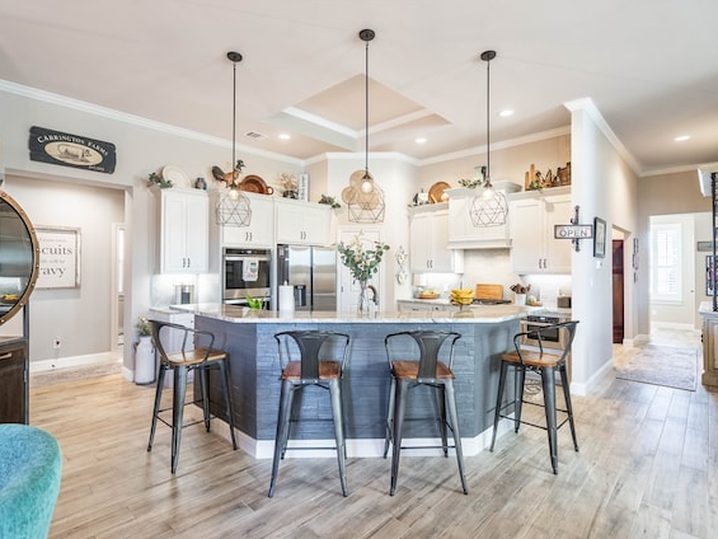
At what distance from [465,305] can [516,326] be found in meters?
0.45

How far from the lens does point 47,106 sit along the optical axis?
14.2 feet

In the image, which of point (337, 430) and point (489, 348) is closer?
point (337, 430)

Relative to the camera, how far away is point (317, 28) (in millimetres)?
3083

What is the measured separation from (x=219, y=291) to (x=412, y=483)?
346 cm

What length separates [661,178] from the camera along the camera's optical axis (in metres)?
7.18

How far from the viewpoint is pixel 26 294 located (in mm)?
3037

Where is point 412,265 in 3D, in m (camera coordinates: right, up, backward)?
(0.82, 0.07, -6.38)

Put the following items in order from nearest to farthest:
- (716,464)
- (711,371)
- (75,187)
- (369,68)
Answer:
(716,464) < (369,68) < (711,371) < (75,187)

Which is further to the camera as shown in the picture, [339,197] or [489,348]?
[339,197]

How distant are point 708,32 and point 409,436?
3.72 meters

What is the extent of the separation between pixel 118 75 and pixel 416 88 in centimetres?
278

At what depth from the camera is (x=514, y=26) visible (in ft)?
9.90

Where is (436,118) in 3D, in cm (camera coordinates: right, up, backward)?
(96, 185, -510)

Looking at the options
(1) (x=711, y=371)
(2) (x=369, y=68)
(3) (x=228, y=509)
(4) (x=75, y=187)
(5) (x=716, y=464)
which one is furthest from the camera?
(4) (x=75, y=187)

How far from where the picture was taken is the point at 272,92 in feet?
13.7

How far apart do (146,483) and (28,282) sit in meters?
1.72

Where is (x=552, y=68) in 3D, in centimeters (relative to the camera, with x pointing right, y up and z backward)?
(169, 176, -362)

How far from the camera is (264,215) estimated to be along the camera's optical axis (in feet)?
18.1

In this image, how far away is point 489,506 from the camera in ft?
7.70

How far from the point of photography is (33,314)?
538 cm

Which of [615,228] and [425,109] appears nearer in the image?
[425,109]

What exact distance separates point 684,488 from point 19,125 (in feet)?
20.5
